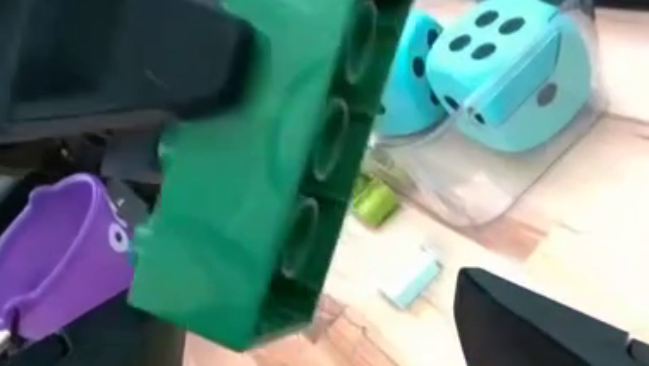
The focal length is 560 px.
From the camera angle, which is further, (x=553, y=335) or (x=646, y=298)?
(x=646, y=298)

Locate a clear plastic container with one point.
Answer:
[529, 140]

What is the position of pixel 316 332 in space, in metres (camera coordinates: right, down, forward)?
(-0.007, 0.114, 0.423)

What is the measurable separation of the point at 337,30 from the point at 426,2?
584 millimetres

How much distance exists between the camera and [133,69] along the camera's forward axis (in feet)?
0.25

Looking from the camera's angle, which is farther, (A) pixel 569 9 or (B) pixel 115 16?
(A) pixel 569 9

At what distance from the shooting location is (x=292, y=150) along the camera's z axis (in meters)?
0.07

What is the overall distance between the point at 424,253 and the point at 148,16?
1.130ft

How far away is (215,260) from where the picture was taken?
0.07 m

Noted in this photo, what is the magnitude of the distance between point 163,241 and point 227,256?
0.033 feet

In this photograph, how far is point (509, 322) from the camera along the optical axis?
0.09 meters

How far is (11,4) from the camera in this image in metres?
0.08

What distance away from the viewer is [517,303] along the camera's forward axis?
0.09 metres

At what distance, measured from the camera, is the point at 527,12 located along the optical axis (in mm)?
385

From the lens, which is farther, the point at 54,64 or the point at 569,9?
the point at 569,9

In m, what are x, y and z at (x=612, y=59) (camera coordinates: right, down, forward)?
(0.213, -0.092, 0.437)

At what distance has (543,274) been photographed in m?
0.36

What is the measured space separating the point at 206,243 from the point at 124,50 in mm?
29
